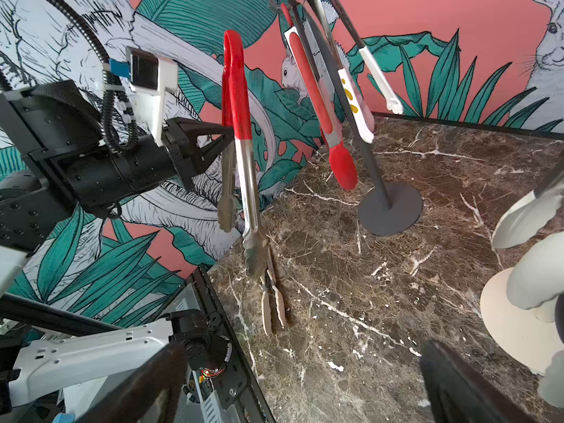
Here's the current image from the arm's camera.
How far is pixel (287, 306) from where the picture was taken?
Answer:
Approximately 0.529 meters.
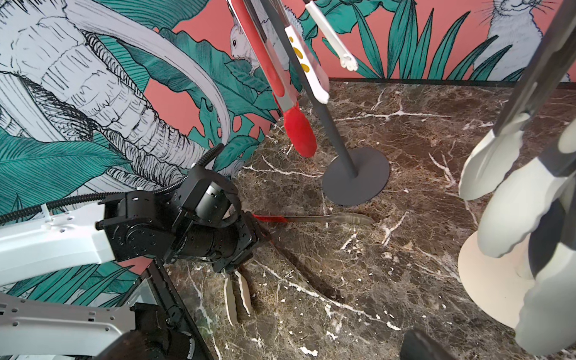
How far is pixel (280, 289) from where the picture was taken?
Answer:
Approximately 0.492 meters.
